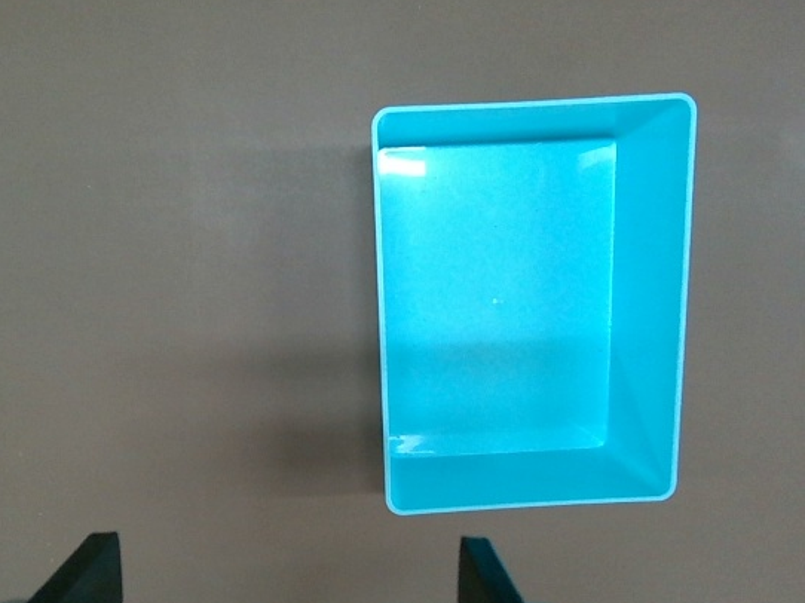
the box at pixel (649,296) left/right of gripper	Right.
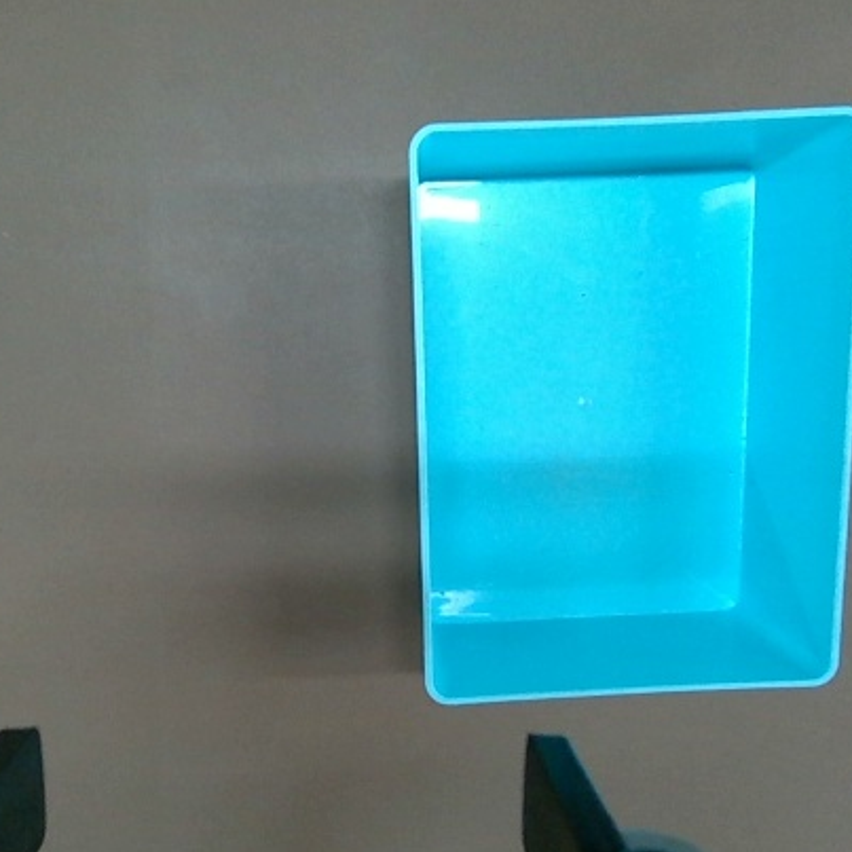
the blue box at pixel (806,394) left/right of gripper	Right.
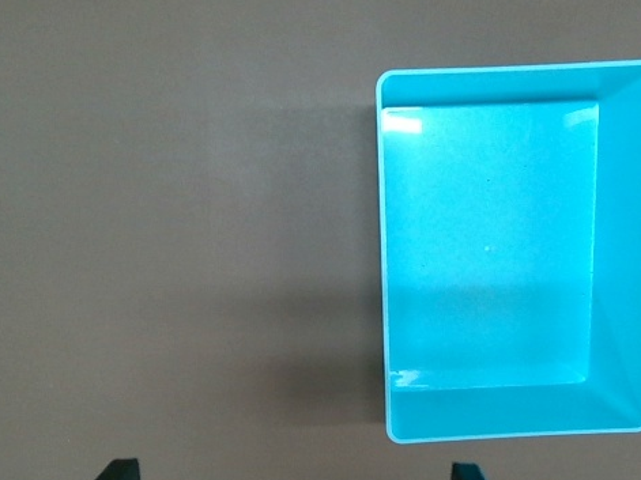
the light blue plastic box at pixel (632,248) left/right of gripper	Right.
